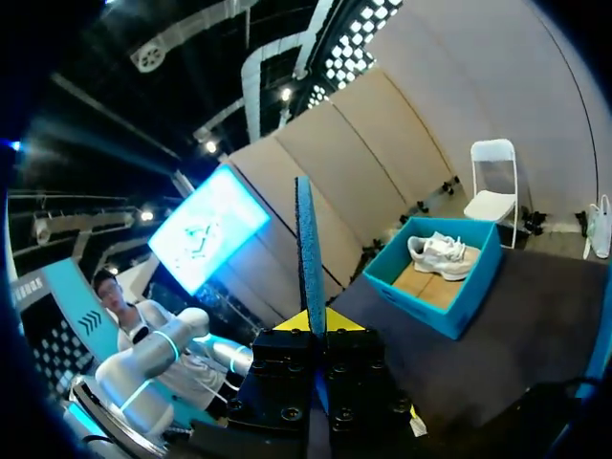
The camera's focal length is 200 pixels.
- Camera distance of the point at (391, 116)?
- 207.5 centimetres
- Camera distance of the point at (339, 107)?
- 207.2 centimetres
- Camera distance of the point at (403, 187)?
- 241.3 centimetres
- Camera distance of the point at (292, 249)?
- 191.5 centimetres
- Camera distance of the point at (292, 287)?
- 198.9 centimetres
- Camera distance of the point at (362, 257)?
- 245.8 centimetres
